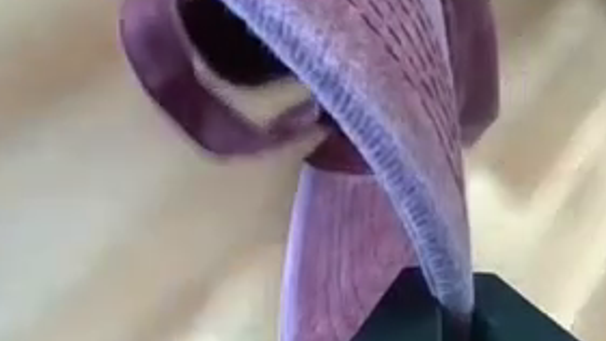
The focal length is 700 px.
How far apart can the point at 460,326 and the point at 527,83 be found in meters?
0.293

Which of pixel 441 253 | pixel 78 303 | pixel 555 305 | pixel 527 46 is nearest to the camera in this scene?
pixel 441 253

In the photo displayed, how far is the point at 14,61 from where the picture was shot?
26.2cm

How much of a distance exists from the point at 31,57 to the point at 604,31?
30.4cm

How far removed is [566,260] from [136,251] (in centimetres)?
20.3

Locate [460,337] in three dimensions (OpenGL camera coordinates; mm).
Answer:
(20, -22, -88)

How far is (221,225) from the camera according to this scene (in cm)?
27.2

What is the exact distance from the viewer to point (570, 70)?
14.66 inches

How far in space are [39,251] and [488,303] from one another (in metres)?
0.191

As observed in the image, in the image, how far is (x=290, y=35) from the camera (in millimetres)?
82

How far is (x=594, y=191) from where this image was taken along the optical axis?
35.3 centimetres

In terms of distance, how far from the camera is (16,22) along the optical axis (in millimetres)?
266

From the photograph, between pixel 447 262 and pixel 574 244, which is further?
pixel 574 244

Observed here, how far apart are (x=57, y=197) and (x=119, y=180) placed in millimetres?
21

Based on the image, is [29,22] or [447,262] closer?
[447,262]

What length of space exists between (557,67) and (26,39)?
0.258 metres

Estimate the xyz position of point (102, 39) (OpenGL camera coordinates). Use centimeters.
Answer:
(-7.4, 4.9, -27.7)

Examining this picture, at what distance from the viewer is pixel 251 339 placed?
0.263 meters

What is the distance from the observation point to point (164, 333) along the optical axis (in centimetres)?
25.3

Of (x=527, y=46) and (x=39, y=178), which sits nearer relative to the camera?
(x=39, y=178)

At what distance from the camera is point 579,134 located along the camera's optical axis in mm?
360

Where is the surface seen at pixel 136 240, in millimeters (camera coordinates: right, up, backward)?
(-58, -25, -259)

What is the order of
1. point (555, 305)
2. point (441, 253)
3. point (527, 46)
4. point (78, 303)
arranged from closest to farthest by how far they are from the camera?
point (441, 253) → point (78, 303) → point (555, 305) → point (527, 46)
